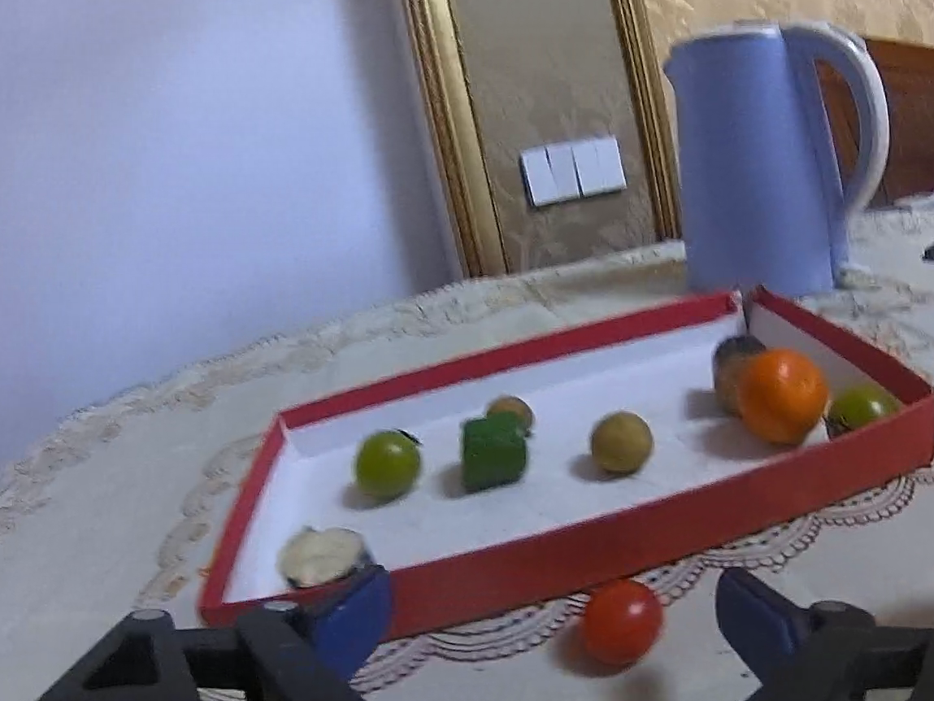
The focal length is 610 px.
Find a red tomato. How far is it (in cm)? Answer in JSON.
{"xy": [620, 620], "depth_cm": 18.0}
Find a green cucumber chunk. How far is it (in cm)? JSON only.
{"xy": [493, 453], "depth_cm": 27.7}
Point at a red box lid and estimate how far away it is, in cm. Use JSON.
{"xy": [572, 555], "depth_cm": 20.5}
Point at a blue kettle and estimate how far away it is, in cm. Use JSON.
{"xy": [767, 156], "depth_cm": 42.4}
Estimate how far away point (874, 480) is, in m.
0.228
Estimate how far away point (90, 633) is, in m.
0.230
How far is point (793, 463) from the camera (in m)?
0.208
